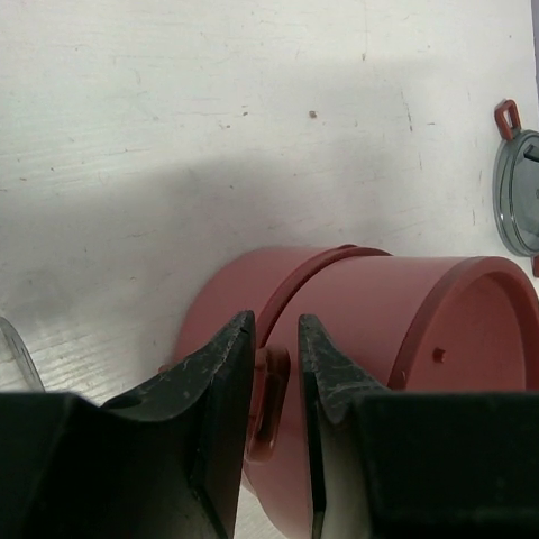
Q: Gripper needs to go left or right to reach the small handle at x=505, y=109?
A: right
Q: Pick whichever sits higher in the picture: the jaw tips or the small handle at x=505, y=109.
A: the small handle at x=505, y=109
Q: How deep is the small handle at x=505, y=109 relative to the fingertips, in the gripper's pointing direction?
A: 34.9cm
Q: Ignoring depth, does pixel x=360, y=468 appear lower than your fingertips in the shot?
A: yes
